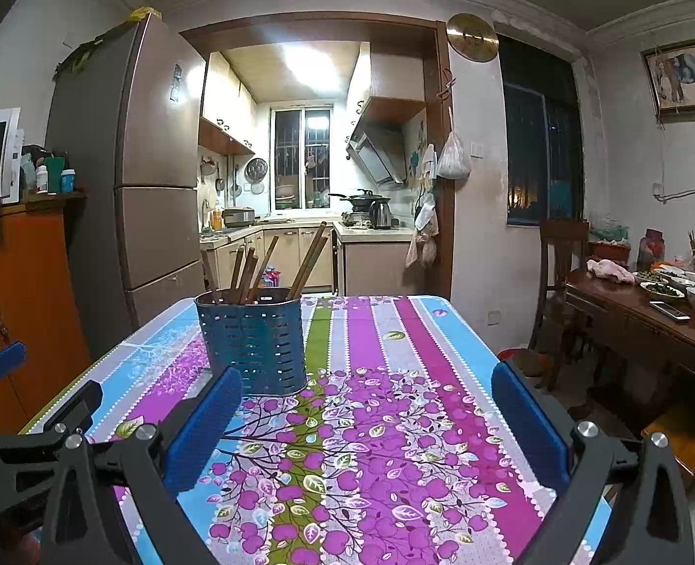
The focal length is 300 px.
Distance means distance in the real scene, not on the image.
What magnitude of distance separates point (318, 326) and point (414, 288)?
1365 millimetres

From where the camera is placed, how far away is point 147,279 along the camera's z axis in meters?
0.93

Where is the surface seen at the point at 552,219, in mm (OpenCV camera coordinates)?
(1301, -407, 1580)

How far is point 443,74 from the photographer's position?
1.32 meters

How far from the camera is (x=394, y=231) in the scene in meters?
1.95

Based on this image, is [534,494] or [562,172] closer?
[534,494]

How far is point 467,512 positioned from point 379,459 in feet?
0.38

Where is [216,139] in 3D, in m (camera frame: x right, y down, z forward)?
(-1.217, -1.294, 2.349)

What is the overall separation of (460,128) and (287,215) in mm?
2548

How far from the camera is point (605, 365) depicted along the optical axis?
4.161ft

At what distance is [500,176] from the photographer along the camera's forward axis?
149.9cm

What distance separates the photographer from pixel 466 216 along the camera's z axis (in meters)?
1.53

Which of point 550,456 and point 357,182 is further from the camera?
point 357,182

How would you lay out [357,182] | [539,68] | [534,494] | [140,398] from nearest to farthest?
[534,494] < [140,398] < [539,68] < [357,182]

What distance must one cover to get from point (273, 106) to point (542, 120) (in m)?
3.04

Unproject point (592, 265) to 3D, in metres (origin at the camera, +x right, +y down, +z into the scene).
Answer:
(1.073, -0.079, 1.005)

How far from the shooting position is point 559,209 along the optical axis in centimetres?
169.2

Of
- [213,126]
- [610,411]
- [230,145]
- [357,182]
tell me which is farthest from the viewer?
[357,182]

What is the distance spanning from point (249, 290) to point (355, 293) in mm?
1539

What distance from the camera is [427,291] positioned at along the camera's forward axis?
1873 mm

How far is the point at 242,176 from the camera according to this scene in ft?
11.04

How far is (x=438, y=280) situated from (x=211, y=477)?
1.61 m

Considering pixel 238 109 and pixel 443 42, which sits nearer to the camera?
pixel 443 42
